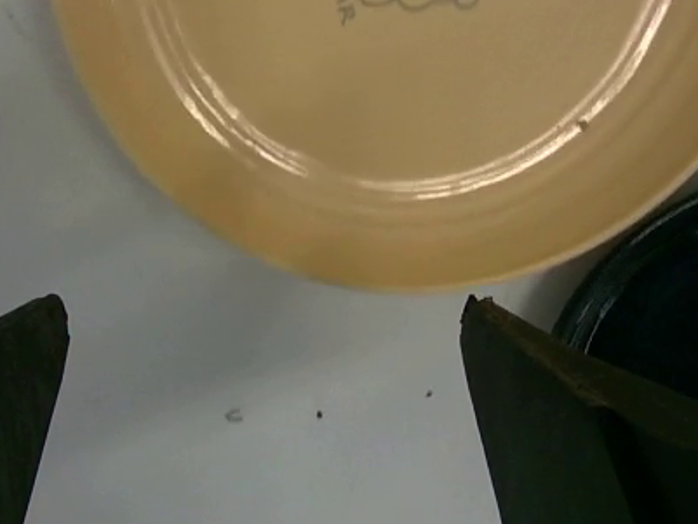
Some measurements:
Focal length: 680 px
Say whether the spot at pixel (x=322, y=192) is located less than 40 centimetres from the camera that shot this. Write 1 for yes and 0 for no. 1
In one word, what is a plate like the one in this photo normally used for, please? Eating
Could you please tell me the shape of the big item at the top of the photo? Round
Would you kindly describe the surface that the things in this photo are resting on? A plain white surface
Of the glossy yellow-orange plate at pixel (x=425, y=39) and the spot at pixel (x=355, y=293), which is a longer way from the camera? spot at pixel (x=355, y=293)
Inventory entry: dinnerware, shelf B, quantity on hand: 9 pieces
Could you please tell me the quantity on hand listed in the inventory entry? 9 pieces
